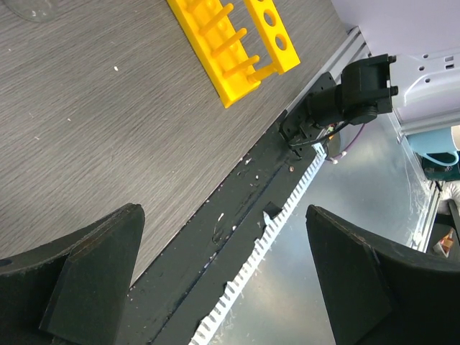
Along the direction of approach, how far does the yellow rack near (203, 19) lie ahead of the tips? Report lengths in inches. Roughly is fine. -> 13 in.
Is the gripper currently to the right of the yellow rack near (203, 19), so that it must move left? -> Yes.
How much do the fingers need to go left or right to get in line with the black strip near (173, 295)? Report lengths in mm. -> 64 mm to the left.
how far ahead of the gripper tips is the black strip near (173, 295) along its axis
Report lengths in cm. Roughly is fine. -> 2 cm.
